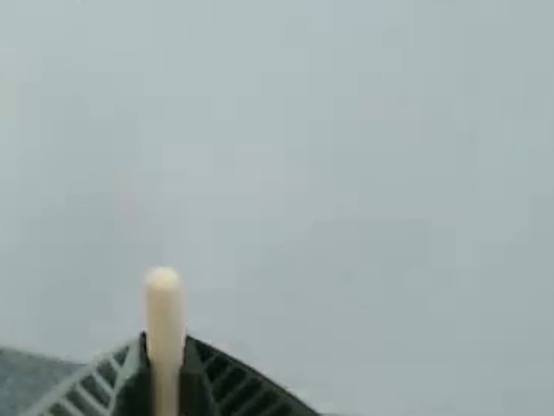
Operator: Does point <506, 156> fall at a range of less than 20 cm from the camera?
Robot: nope
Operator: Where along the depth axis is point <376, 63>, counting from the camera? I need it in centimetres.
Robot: about 38.3 cm
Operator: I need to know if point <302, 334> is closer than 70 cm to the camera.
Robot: yep
